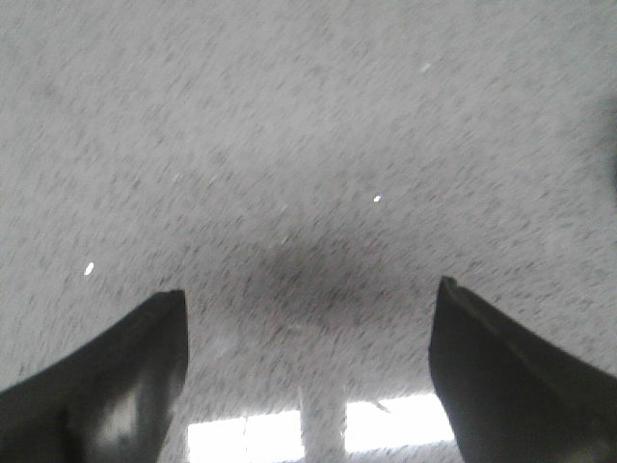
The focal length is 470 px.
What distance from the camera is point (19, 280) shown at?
1.014 feet

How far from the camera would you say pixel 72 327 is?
30.2 centimetres

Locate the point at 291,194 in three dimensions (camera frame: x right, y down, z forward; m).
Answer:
(-0.012, -0.012, 0.319)

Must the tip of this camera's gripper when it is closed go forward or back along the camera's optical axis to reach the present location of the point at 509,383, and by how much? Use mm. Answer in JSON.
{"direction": "back", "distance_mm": 37}

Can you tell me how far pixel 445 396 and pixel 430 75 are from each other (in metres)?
0.272

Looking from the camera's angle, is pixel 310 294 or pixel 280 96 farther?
pixel 280 96

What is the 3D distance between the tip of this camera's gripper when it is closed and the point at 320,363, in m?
0.190

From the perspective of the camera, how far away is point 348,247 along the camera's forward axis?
12.25 inches

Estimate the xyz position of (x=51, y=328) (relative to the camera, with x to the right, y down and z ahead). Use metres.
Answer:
(-0.162, 0.073, 0.302)

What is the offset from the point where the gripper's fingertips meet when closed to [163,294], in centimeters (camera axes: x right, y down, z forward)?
(-3.3, -1.4, -0.7)

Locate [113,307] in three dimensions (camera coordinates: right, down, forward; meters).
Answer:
(-0.125, 0.061, 0.304)

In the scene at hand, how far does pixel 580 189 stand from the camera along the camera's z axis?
31.8cm

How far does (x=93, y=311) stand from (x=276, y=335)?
117 mm

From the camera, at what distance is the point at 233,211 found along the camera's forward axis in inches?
12.48

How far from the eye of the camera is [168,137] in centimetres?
32.9

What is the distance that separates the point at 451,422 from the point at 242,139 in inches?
10.00

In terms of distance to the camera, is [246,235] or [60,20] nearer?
[246,235]

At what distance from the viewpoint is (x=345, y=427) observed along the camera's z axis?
28.8 cm

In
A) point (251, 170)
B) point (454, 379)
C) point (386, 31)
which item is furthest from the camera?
point (386, 31)

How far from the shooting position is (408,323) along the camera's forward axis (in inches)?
11.84

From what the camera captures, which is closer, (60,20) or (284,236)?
(284,236)

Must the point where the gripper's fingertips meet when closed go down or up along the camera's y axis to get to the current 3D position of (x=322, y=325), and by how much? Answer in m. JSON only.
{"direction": "down", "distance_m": 0.039}

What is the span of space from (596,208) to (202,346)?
0.886 ft

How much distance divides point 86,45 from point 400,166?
24.0cm

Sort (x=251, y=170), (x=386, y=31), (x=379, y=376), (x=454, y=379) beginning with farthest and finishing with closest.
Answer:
(x=386, y=31) > (x=251, y=170) > (x=379, y=376) > (x=454, y=379)

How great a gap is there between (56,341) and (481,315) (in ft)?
0.944

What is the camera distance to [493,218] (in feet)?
1.032
